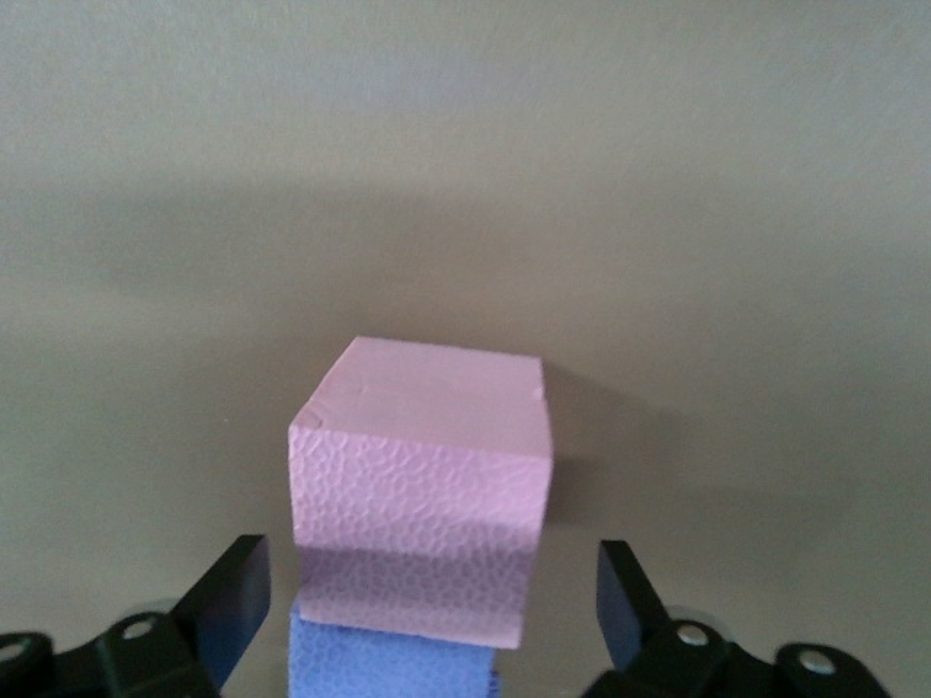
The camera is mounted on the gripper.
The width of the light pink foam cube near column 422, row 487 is 5.6 cm.
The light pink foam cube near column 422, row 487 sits 12.3 cm from the camera.
